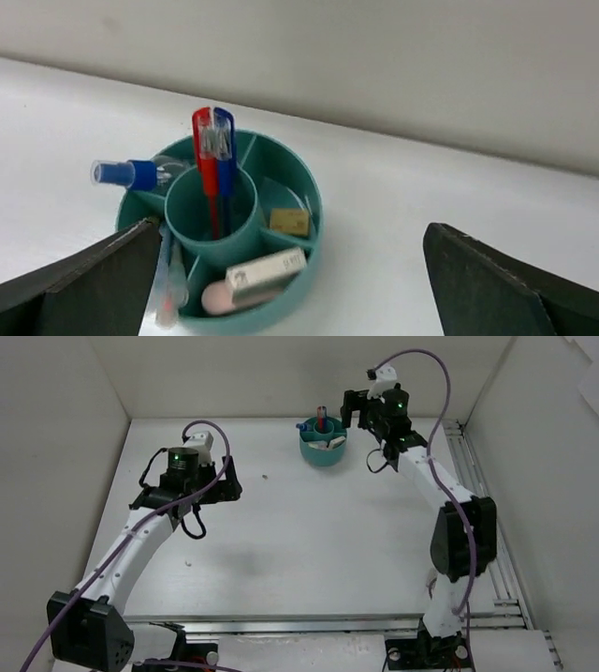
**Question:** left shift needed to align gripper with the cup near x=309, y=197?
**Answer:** no

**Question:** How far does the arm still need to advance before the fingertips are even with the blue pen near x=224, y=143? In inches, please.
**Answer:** approx. 4.7 in

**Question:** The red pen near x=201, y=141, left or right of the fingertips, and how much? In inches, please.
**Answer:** 2.2 in left

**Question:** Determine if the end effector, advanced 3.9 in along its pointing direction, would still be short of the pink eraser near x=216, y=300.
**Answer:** no

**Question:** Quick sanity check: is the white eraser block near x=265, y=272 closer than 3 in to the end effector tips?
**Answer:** no

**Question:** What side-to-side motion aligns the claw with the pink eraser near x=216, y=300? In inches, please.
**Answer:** 1.9 in left

